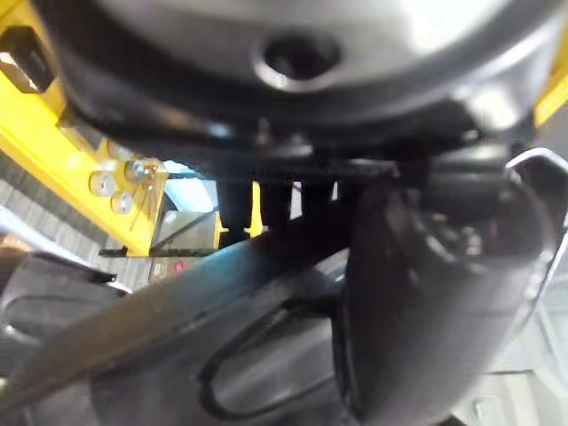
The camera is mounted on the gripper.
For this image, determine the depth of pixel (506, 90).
5 centimeters

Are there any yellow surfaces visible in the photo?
Yes, there are.

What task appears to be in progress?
Unclear; possibly handling a black object.

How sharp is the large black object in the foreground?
It appears soft and blurred rather than sharply focused.

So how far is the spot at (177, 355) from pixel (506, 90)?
10 centimeters

